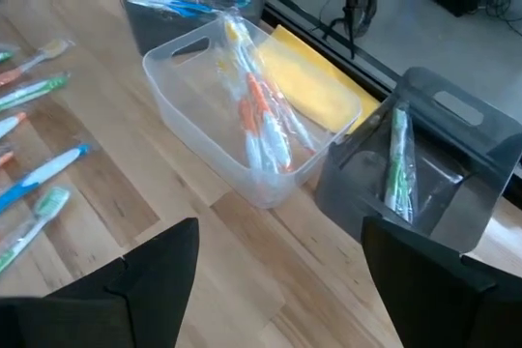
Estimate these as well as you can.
Is the dark bin @ column 424, row 174 left or right of the robot hand?
Right.
fingertips to the yellow sheet @ column 308, row 78 under 30in? True or false?
True.
How far past the fingertips, in the pointing direction, is the dark bin @ column 424, row 174? Measure in inches.
About 9.7in.
